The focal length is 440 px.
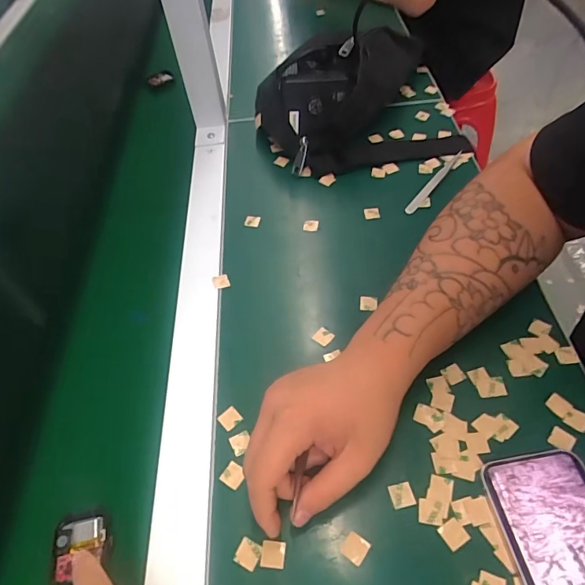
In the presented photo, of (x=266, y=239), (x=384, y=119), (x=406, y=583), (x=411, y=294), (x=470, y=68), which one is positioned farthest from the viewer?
(x=470, y=68)

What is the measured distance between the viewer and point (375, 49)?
56.4 cm

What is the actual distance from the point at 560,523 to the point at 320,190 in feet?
1.252

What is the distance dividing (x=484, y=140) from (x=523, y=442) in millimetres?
1219

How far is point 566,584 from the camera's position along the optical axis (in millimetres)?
266

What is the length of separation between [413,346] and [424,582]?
0.486 feet

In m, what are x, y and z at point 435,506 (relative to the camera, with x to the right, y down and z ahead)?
(0.098, 0.146, 0.303)

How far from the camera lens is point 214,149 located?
1.894ft

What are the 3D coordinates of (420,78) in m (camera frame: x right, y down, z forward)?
(0.190, -0.319, 0.661)

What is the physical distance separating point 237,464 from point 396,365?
137 mm

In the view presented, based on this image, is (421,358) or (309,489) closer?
(309,489)

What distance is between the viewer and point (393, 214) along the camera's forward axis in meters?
0.486

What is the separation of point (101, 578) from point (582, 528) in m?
0.298

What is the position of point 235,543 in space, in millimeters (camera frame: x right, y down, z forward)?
(-38, 168, 297)

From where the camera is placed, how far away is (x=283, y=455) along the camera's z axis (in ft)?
0.886

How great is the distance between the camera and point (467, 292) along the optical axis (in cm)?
34.5

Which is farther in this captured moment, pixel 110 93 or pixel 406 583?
pixel 110 93

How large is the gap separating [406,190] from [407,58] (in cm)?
23.3

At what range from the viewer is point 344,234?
0.481 metres

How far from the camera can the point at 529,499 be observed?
29.7 cm

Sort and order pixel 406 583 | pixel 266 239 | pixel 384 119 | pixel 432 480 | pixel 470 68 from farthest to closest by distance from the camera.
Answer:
pixel 470 68 → pixel 384 119 → pixel 266 239 → pixel 432 480 → pixel 406 583

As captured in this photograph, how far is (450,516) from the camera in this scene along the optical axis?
0.299 metres

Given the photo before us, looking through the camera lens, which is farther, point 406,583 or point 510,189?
point 510,189
